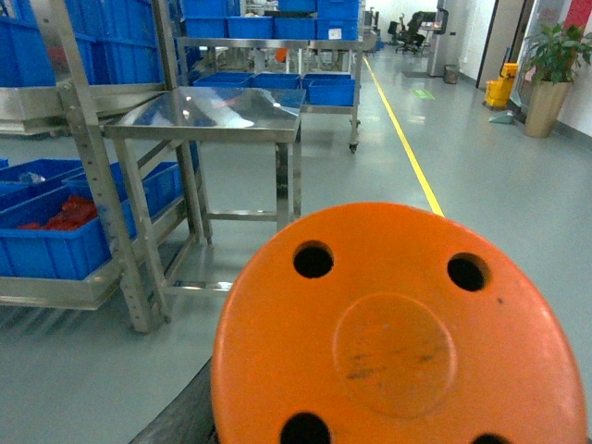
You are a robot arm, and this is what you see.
Could you tell me how far apart the orange cap near column 397, row 333 and the surface at column 15, row 219 really are? Report lengths in mm.
Around 1532 mm.
Could you tell me how far apart the surface at column 101, row 73 and the surface at column 412, row 382 really are? Report lengths in mm.
Around 1484 mm.
Could you tell me how far apart the surface at column 162, row 226 and the surface at column 208, row 425 really are? Report lengths in mm.
Around 1630 mm.
Could you tell me how far apart the surface at column 466, row 375 and the surface at column 246, row 313 really are? Report lengths in mm.
Around 42 mm.
closer to camera: the surface at column 246, row 313 or the surface at column 101, row 73?
The surface at column 246, row 313.
Is the orange cap near column 397, row 333 more distant from the camera than 130 mm? (Y/N)
N.
